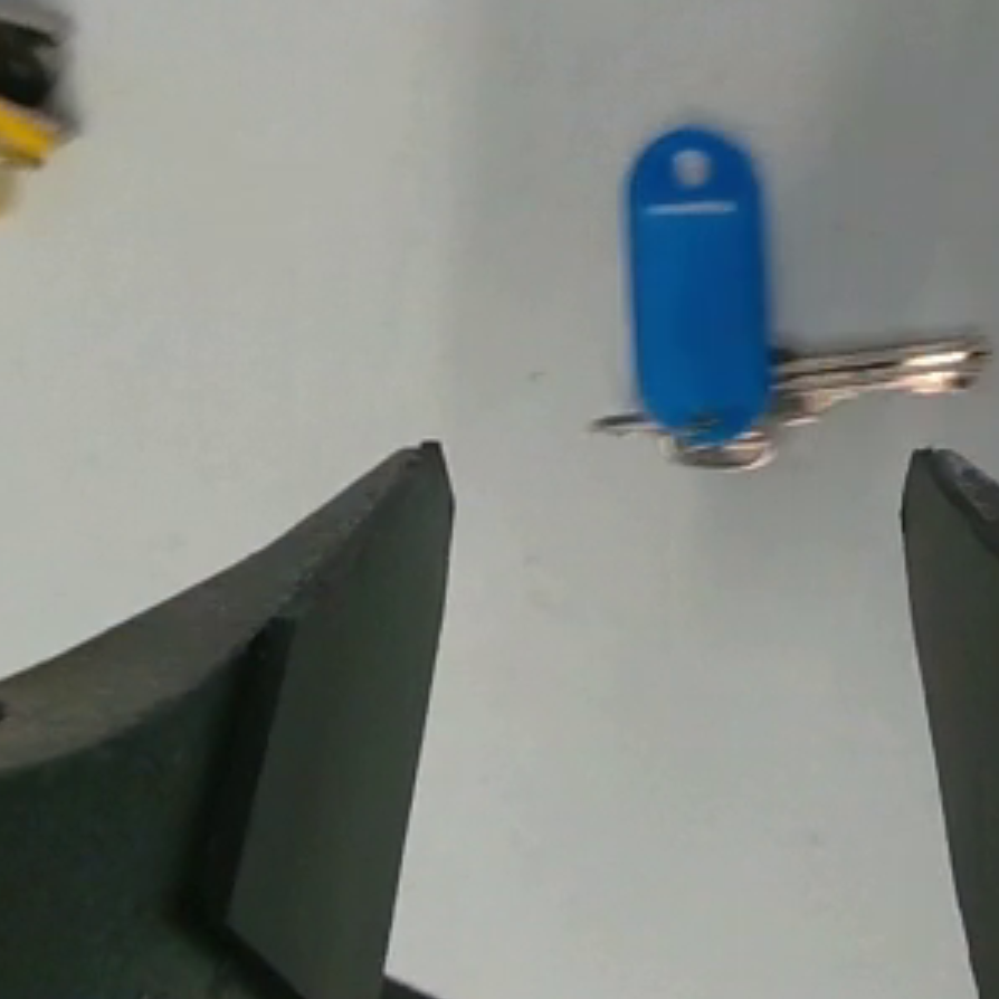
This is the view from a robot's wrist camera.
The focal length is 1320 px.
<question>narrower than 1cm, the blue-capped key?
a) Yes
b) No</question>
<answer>b) No</answer>
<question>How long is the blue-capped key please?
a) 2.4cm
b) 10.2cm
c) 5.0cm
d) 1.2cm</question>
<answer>c) 5.0cm</answer>
